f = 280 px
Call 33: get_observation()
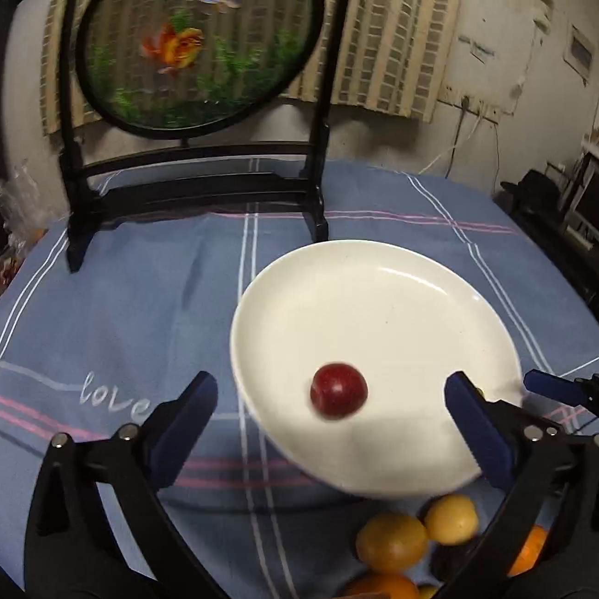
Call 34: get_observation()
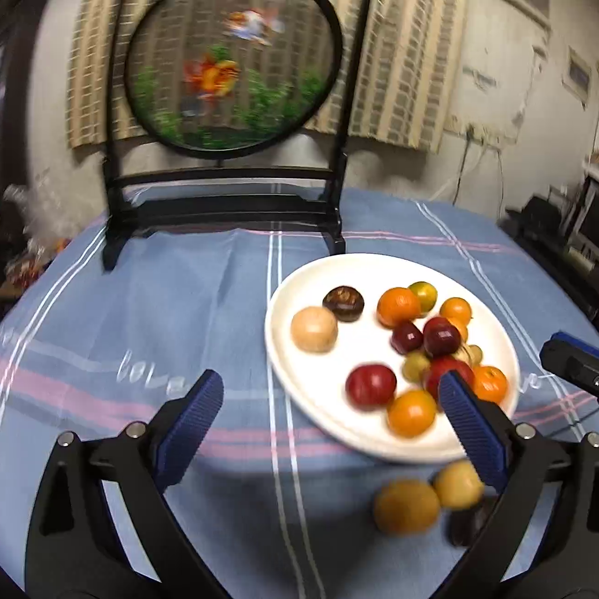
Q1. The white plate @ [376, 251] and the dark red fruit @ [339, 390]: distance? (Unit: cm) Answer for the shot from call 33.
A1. 17.9 cm

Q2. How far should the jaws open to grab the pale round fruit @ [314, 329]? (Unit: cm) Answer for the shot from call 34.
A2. 4.2 cm

